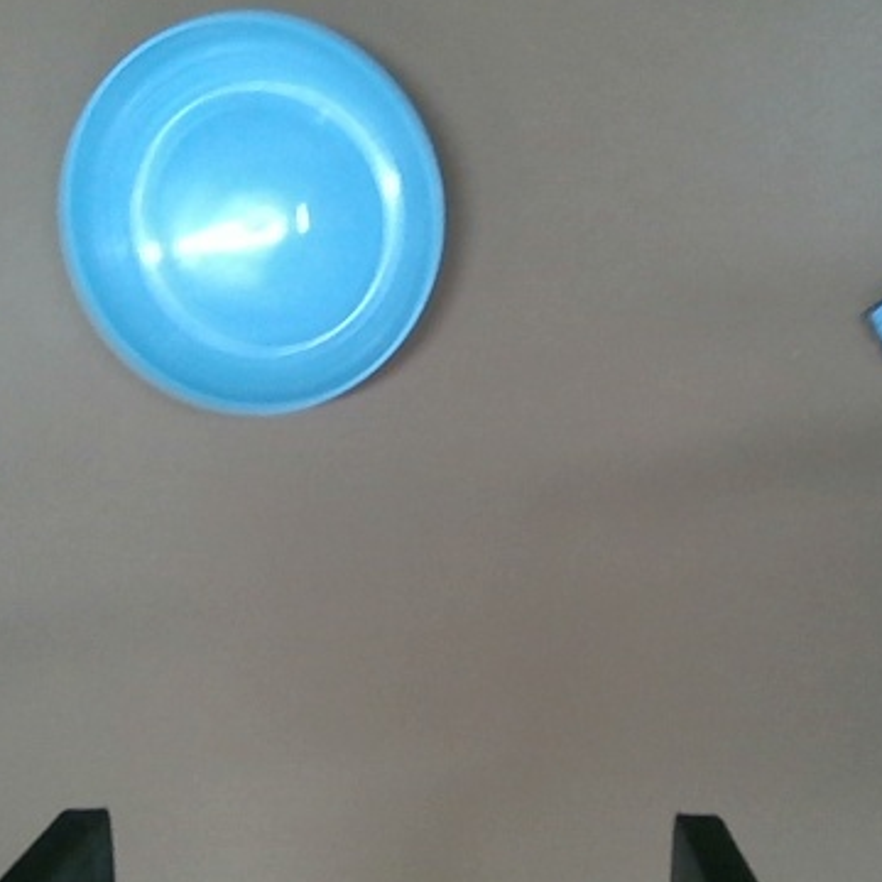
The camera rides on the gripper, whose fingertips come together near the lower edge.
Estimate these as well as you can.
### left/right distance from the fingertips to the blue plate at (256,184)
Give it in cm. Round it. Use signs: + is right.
-9

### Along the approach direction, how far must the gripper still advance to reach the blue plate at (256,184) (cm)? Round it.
36

